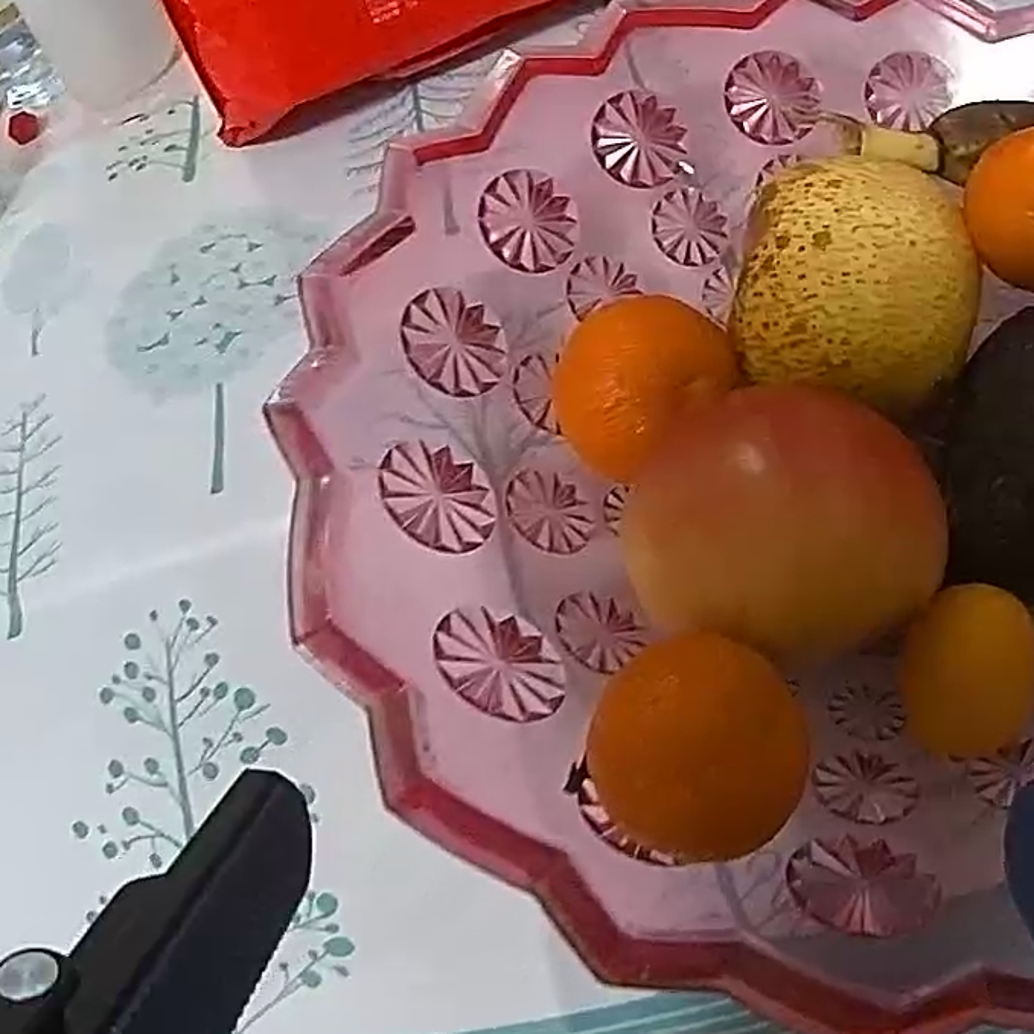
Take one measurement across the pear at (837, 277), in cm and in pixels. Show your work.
Physical size ~ 5.5 cm
Edge pixels: (746, 260), (978, 304)
Apparent size = sqrt((978 - 746)**2 + (304 - 260)**2) = 236 px
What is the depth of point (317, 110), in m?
0.342
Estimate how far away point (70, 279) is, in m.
0.316
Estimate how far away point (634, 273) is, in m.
0.258
